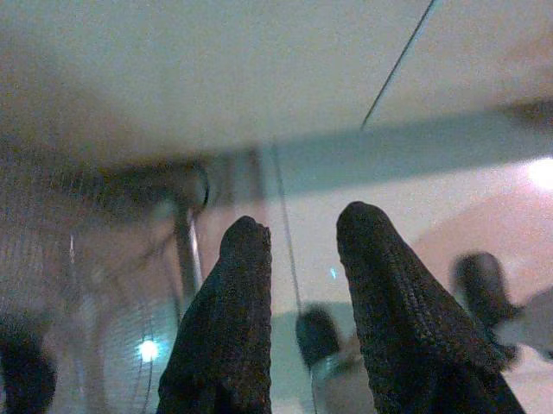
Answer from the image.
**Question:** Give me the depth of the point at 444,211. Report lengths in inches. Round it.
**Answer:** about 27 inches

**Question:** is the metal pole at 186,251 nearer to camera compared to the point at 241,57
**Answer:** no

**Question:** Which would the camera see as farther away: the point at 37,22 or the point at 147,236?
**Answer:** the point at 147,236

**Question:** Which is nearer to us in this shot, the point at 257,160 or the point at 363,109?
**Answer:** the point at 363,109

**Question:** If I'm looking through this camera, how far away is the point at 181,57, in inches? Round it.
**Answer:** about 11 inches

